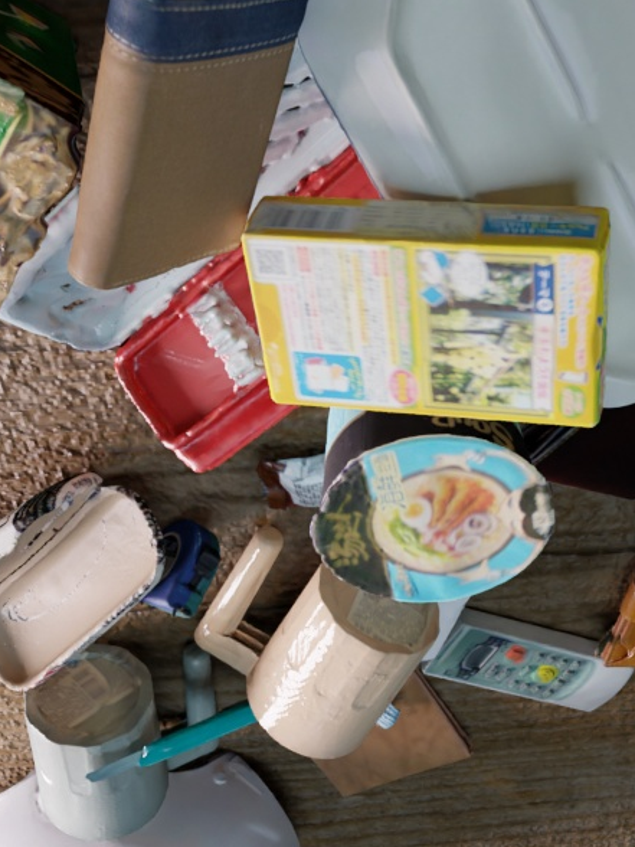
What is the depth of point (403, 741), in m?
0.89
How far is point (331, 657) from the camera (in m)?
0.74
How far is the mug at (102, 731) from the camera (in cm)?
84.0
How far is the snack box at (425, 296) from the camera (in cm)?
52.7
